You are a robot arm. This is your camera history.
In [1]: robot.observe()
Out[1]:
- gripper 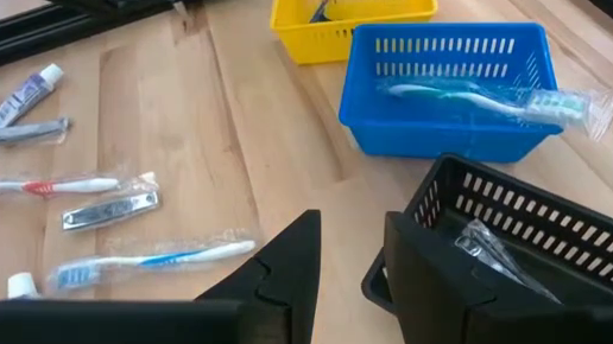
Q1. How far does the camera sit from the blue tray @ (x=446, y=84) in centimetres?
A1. approximately 30.7cm

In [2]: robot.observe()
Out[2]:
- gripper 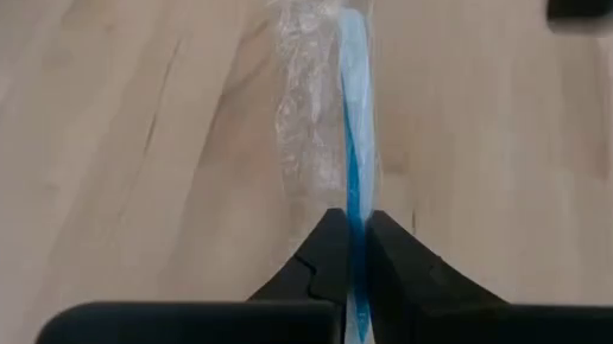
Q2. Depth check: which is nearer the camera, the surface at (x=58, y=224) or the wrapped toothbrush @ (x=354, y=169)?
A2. the wrapped toothbrush @ (x=354, y=169)

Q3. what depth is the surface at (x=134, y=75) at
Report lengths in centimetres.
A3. approximately 18.8cm

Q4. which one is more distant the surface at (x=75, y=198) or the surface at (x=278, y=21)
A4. the surface at (x=278, y=21)

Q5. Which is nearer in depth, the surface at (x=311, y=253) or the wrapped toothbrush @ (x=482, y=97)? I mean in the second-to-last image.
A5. the surface at (x=311, y=253)

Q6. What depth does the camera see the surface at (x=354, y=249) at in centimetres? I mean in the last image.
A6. approximately 9.9cm

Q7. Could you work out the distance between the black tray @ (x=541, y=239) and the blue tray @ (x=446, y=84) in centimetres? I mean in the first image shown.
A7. approximately 13.6cm

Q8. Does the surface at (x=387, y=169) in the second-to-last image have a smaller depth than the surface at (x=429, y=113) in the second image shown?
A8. no

